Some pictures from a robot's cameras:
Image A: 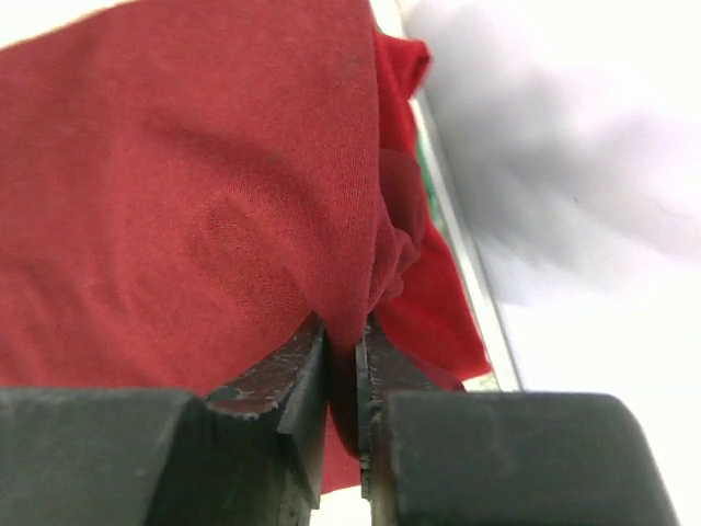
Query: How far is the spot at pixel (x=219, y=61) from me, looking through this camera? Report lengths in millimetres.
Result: 149mm
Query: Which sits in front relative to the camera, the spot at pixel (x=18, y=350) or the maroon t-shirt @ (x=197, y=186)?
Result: the maroon t-shirt @ (x=197, y=186)
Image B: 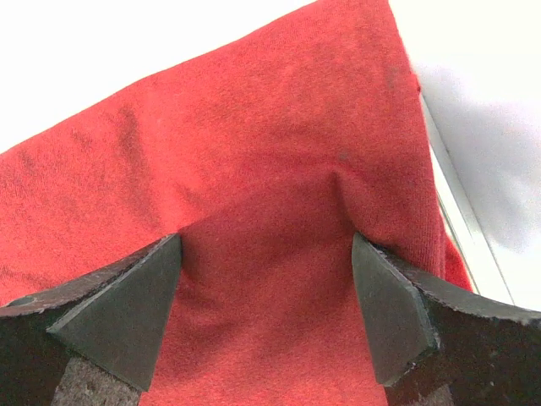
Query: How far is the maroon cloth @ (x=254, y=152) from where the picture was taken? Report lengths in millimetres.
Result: 142mm
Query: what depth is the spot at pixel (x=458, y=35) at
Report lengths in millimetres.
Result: 178mm
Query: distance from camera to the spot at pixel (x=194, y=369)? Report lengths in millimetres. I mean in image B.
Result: 147mm
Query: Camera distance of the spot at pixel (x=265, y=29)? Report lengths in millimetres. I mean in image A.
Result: 146mm
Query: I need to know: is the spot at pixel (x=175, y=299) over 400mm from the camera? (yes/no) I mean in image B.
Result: no
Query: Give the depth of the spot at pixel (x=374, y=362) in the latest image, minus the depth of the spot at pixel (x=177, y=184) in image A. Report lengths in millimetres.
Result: -32mm
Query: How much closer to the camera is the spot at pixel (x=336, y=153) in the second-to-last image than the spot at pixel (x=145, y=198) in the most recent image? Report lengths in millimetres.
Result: 30mm
